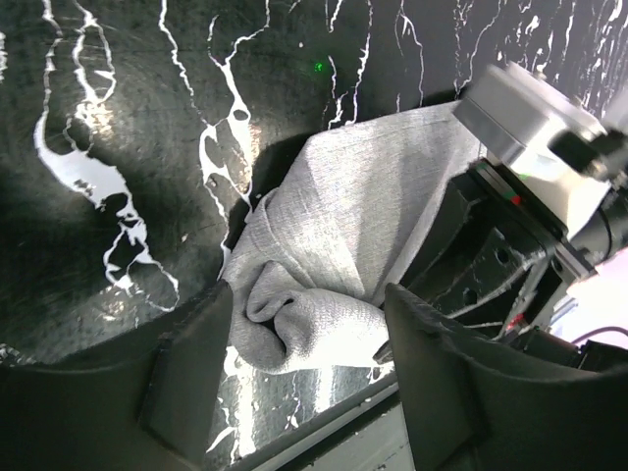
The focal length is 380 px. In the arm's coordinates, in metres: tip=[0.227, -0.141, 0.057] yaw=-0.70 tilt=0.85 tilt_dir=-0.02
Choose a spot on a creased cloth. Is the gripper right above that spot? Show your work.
Creased cloth: pixel (339, 233)
Where the gripper would land: (242, 250)
Gap right in the picture ≈ 0.056 m
Gap up in the picture ≈ -0.003 m
Picture right, in the arm's axes = (cos(yaw), sin(yaw)) = (cos(-0.70), sin(-0.70)) = (0.765, -0.644)
Picture up, in the arm's axes = (-sin(yaw), cos(yaw)) = (0.644, 0.765)
Move = gap right * picture right + gap up * picture up = 0.056 * (0.765, -0.644) + (-0.003) * (0.644, 0.765) = (0.041, -0.038) m
New position = tip + move = (0.227, -0.141) + (0.041, -0.038) = (0.268, -0.179) m
Length of the move = sqrt(0.041^2 + (-0.038)^2) = 0.056 m
Lined up (within 0.02 m)? 0.056 >= 0.02, so no
